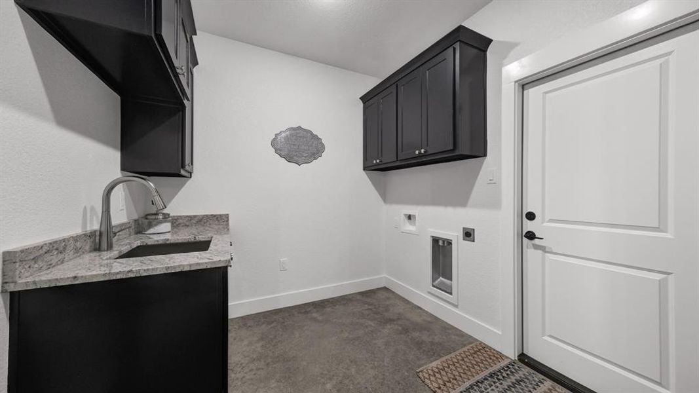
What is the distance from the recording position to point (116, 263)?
3.34 feet

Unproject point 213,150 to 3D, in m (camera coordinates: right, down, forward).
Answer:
(-1.29, -0.44, 2.34)

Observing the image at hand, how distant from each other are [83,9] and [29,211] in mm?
786

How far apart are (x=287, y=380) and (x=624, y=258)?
2078 mm

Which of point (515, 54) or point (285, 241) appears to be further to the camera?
point (285, 241)

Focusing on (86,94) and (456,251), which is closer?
(86,94)

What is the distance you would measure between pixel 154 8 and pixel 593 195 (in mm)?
2399

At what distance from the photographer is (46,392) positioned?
84 cm

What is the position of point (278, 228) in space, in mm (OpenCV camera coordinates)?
(-752, 345, 2619)

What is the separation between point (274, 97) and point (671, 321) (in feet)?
10.5

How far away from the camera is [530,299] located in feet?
5.72

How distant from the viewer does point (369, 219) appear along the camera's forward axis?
311cm

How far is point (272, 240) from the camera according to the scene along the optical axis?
2.59 meters

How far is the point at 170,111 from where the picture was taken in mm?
1777

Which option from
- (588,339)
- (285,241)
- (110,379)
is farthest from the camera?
(285,241)

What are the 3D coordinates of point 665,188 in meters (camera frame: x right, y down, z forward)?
(1.56, -0.04, 1.21)

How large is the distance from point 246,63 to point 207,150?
96 cm

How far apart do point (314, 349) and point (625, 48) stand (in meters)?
2.69

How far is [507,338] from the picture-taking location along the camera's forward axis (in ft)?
5.82

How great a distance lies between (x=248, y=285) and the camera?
247cm

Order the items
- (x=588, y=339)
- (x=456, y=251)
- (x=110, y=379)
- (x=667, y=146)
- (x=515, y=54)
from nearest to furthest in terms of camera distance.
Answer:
(x=110, y=379), (x=667, y=146), (x=588, y=339), (x=515, y=54), (x=456, y=251)

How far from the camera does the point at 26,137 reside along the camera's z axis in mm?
927

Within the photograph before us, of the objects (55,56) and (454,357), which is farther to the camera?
(454,357)
